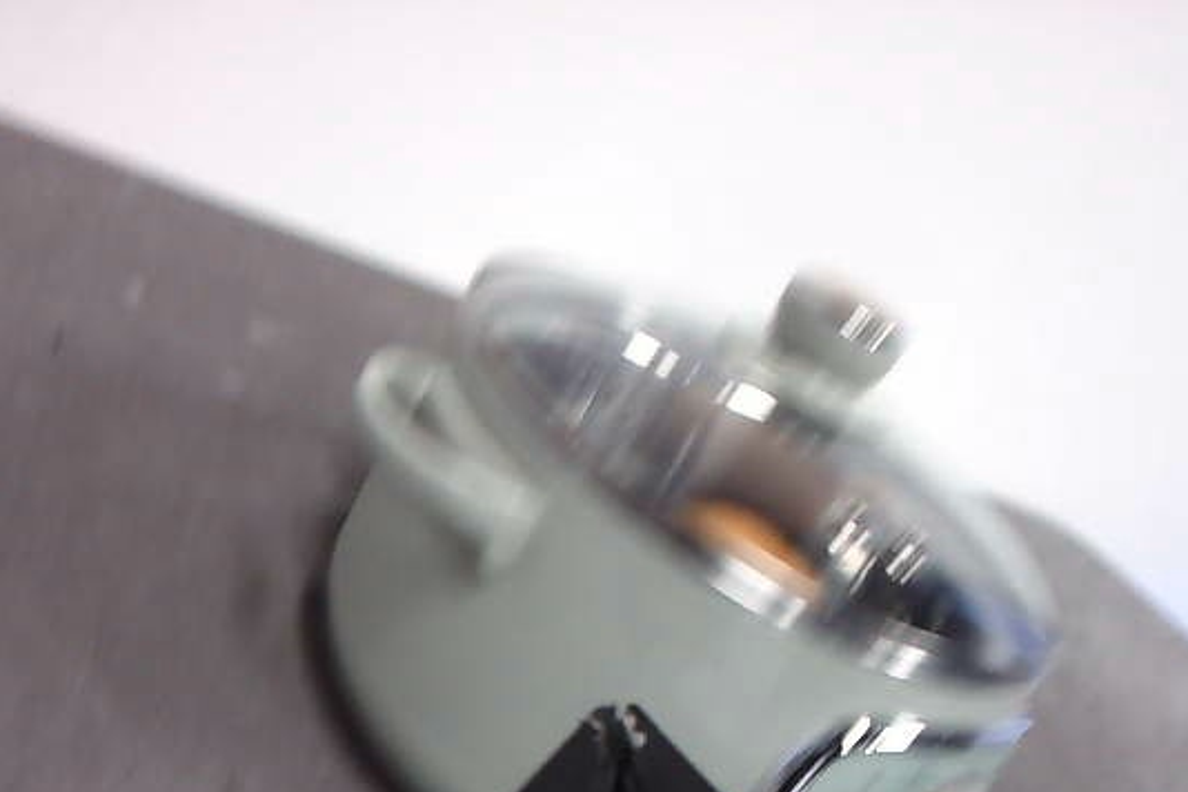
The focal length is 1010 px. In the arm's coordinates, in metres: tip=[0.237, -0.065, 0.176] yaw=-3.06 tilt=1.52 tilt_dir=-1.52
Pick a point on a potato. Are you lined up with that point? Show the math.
Potato: at (746, 528)
Spot straight below the gripper: below the image
Error right in the image ≈ 0.082 m
Error up in the image ≈ 0.253 m
Image right, in the arm's axes = (cos(yaw), sin(yaw)) = (cos(-3.06), sin(-3.06)) = (-0.997, -0.082)
Image up, in the arm's axes = (-sin(yaw), cos(yaw)) = (0.082, -0.997)
Move = error right × image right + error up × image up = 0.082 × (-0.997, -0.082) + 0.253 × (0.082, -0.997) = (-0.061, -0.259) m
Goal = tip + move = (0.237, -0.065) + (-0.061, -0.259) = (0.176, -0.324) m
Length of the move = √((-0.061)² + (-0.259)²) = 0.266 m
Lined up (within 0.02 m)? 0.266 ≥ 0.02, so no
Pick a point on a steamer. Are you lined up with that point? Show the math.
Steamer: at (624, 668)
Spot straight below the gripper: below the image
Error right in the image ≈ 0.031 m
Error up in the image ≈ 0.121 m
Image right, in the arm's axes = (cos(yaw), sin(yaw)) = (cos(-3.06), sin(-3.06)) = (-0.997, -0.082)
Image up, in the arm's axes = (-sin(yaw), cos(yaw)) = (0.082, -0.997)
Move = error right × image right + error up × image up = 0.031 × (-0.997, -0.082) + 0.121 × (0.082, -0.997) = (-0.021, -0.123) m
Goal = tip + move = (0.237, -0.065) + (-0.021, -0.123) = (0.216, -0.188) m
Length of the move = √((-0.021)² + (-0.123)²) = 0.125 m
Lined up (within 0.02 m)? 0.125 ≥ 0.02, so no
